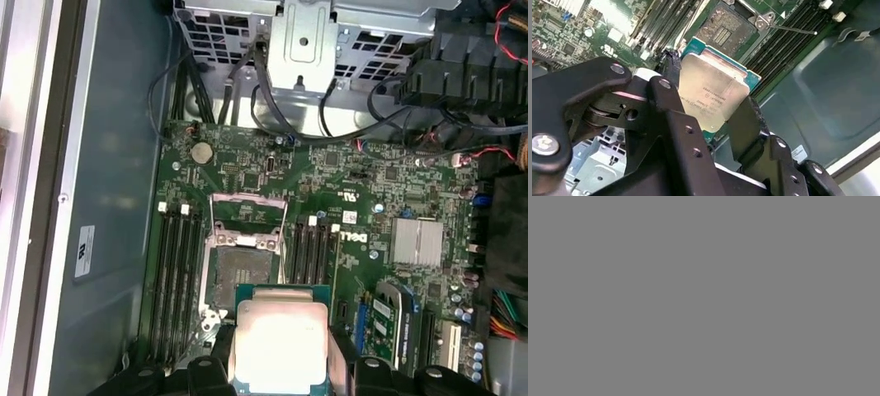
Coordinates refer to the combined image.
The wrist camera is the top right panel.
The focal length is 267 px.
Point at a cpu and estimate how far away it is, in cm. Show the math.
Pixel: (713, 91)
Opposite edges: (682, 64), (736, 109)
Size in the image = sqrt((736 - 682)**2 + (109 - 64)**2) = 70 px
Real size ~ 4.2 cm
Depth = focal length * real size / size in the image = 267 * 4.2 / 70 = 16.0 cm
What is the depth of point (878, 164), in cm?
35.7
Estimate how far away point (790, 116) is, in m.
0.271
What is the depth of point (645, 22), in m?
0.282
